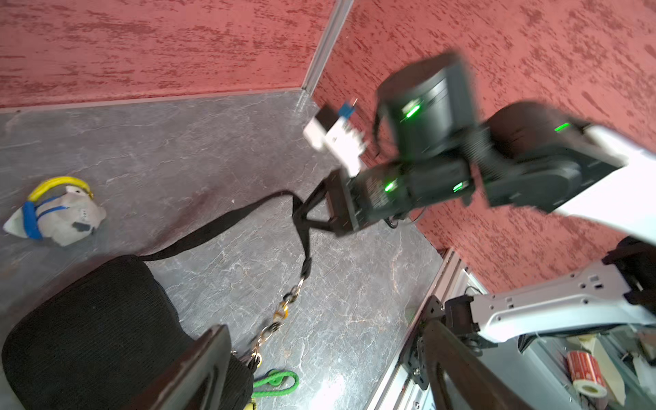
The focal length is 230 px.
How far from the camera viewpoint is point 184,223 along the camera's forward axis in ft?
1.329

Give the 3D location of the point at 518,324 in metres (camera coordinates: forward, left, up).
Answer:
(0.341, -0.286, -0.169)

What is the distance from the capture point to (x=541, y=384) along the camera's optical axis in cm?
60.8

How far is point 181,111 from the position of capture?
1.720 feet

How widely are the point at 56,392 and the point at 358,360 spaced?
1.297 ft

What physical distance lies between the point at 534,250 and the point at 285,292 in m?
0.643

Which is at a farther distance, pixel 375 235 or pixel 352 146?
pixel 375 235

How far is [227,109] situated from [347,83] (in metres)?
0.405

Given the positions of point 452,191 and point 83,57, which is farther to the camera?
point 83,57

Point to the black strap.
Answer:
[220, 223]

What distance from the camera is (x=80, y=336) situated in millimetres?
260

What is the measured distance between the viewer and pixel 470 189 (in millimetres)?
204

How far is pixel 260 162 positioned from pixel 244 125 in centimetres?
11.4

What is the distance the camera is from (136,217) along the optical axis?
376mm

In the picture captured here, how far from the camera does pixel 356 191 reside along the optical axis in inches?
9.76

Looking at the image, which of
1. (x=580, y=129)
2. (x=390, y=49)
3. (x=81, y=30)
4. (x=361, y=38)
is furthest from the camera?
(x=361, y=38)

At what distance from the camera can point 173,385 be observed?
0.209ft

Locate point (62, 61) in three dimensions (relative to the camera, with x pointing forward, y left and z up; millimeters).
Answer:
(388, 446, 225)
